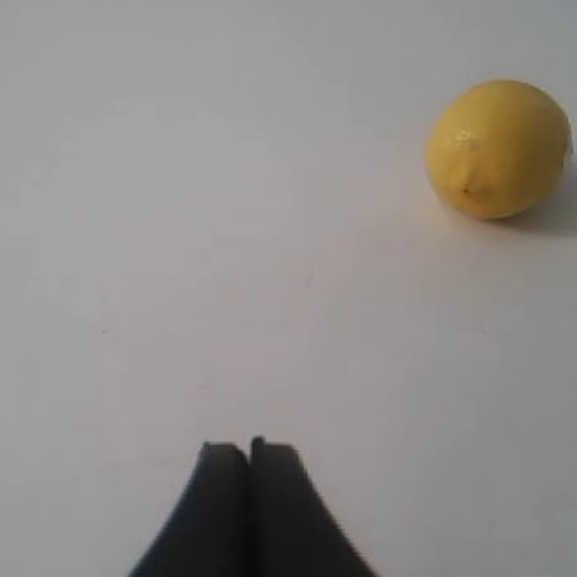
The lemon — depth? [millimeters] 337
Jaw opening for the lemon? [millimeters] 56
